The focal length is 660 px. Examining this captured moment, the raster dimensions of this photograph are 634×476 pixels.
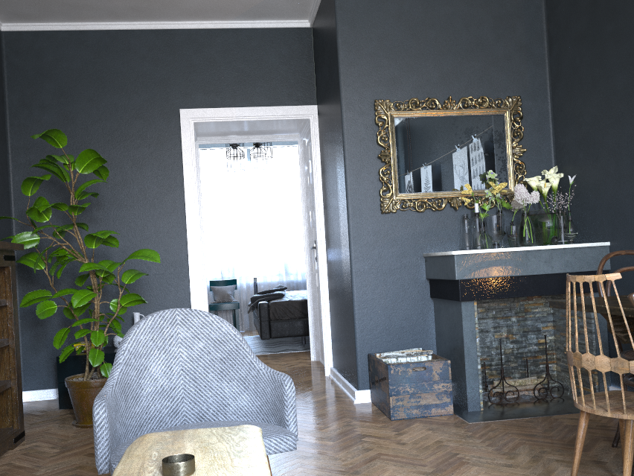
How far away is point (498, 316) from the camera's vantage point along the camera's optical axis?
14.8 feet

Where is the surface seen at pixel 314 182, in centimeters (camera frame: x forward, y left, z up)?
(558, 2, 47)

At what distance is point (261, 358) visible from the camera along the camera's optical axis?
22.4 ft

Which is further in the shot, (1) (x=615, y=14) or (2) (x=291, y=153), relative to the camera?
(2) (x=291, y=153)

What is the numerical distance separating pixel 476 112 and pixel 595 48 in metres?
0.83

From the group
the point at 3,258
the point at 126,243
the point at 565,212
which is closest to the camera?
the point at 3,258

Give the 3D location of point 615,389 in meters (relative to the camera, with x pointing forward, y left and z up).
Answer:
(3.99, -1.81, -0.92)

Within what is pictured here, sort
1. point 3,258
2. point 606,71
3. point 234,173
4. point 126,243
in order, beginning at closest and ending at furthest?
point 3,258
point 606,71
point 126,243
point 234,173

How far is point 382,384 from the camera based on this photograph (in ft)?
13.1

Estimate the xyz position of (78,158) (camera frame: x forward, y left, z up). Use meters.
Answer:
(4.21, 1.51, 0.50)

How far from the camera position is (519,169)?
4628 mm

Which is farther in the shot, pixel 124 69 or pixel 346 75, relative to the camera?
pixel 124 69

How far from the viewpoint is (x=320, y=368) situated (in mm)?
5946

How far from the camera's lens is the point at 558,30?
14.9 ft

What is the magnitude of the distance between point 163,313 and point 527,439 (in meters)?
2.00

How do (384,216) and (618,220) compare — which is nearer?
(618,220)

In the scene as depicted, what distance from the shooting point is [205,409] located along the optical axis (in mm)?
2339

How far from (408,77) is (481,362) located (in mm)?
2005

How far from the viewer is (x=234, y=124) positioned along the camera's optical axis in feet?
19.3

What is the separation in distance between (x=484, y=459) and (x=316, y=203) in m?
2.98

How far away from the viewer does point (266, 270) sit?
10.00 meters

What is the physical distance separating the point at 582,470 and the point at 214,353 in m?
1.65

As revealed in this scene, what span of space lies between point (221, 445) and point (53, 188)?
4372 millimetres
